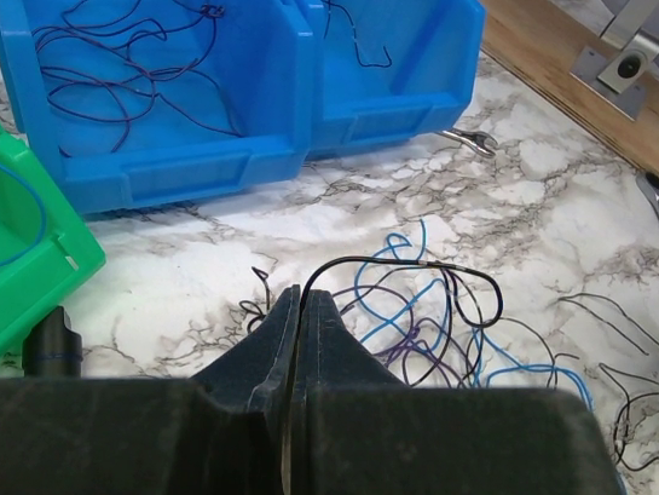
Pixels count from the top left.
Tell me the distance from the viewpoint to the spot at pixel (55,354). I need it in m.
The depth is 0.220 meters.
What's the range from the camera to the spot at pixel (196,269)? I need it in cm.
Close to 29.1 centimeters.
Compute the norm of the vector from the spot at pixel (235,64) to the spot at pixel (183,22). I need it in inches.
Estimated: 3.7 inches.
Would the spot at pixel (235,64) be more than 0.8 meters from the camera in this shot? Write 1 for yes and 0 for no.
0
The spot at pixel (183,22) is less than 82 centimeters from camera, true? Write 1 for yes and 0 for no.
1
